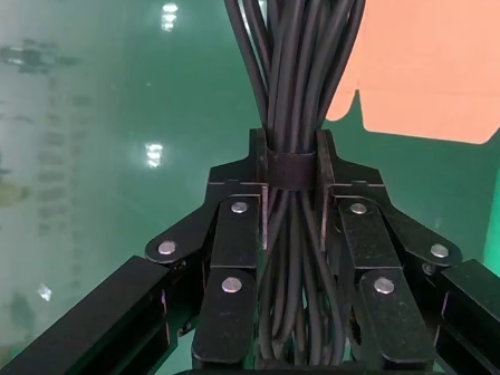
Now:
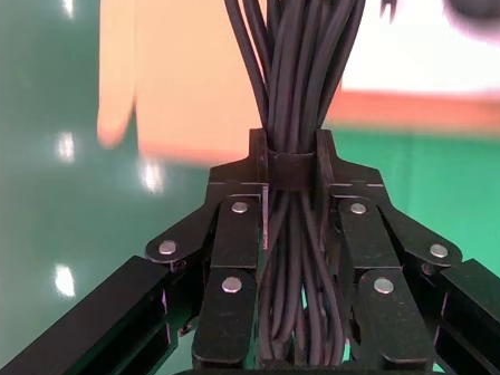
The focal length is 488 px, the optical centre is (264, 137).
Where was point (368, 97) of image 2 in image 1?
out of view
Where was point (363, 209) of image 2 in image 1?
on the gripper
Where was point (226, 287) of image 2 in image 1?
on the gripper
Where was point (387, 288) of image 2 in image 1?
on the gripper
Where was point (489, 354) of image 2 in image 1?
on the gripper
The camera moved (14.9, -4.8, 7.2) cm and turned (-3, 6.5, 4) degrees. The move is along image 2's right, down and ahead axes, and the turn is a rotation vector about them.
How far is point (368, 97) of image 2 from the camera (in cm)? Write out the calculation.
Same point in image 1: out of view, so can't triangulate
Estimated depth: about 35.9 cm
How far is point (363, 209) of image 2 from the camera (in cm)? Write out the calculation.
Same point in image 1: it moves with the camera, so can't triangulate
Estimated depth: about 12.2 cm
